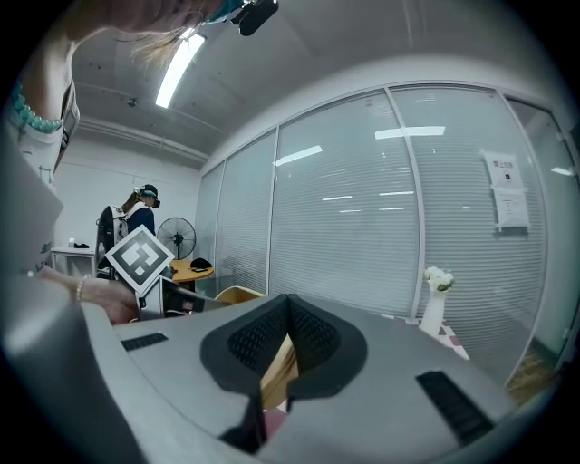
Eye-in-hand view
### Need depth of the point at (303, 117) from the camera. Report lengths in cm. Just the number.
110.1

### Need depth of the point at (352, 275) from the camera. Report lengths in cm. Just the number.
77.3

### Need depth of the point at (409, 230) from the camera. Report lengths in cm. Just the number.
61.1

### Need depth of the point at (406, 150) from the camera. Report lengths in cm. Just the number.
61.8

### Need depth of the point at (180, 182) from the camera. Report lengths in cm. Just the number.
222.4

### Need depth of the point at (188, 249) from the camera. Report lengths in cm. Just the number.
218.9

